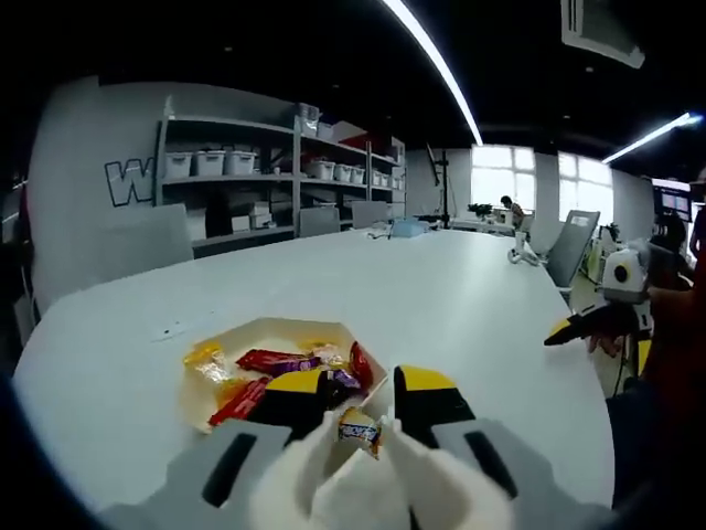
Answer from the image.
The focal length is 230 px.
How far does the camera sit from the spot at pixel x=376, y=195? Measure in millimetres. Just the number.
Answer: 4333
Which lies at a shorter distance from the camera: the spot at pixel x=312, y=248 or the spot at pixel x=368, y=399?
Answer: spot at pixel x=368, y=399
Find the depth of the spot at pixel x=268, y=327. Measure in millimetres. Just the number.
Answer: 292
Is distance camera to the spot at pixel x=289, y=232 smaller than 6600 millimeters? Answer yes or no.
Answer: Yes.
